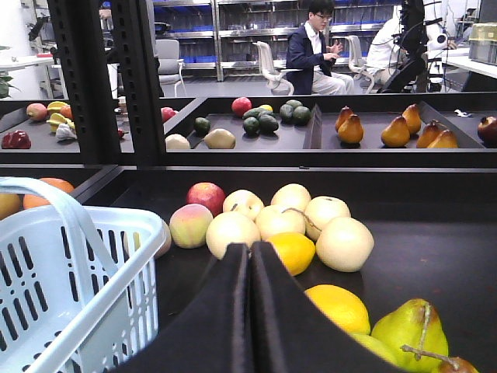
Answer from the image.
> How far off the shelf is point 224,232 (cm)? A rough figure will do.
6 centimeters
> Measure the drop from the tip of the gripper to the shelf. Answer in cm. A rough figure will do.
29 centimeters
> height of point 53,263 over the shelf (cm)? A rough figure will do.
9 centimeters
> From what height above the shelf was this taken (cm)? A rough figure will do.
37 centimeters
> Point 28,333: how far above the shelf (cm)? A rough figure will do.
2 centimeters
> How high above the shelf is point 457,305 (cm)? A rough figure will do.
0 centimeters
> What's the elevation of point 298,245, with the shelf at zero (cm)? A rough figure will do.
5 centimeters
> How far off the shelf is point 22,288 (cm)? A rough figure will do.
8 centimeters
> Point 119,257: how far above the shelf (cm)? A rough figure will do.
10 centimeters
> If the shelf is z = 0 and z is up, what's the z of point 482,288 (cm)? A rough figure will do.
0 centimeters
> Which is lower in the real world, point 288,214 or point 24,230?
point 288,214
